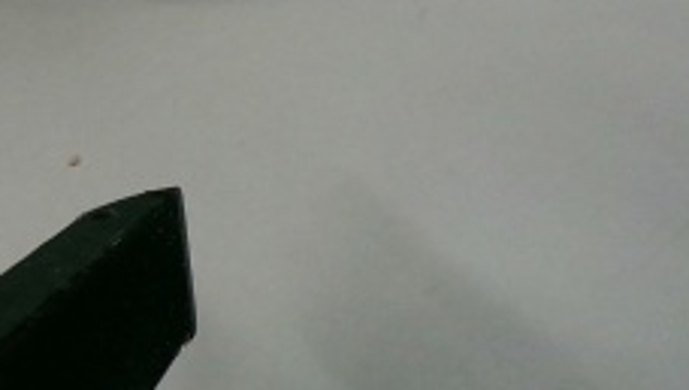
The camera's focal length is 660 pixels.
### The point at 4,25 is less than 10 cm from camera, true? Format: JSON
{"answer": false}

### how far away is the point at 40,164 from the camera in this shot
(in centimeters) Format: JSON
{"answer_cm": 16.6}

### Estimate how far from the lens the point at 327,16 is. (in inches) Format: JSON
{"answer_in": 6.4}

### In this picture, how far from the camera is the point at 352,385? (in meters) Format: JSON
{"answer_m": 0.114}

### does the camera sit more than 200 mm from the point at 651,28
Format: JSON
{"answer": false}

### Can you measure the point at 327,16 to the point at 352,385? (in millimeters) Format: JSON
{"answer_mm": 91}

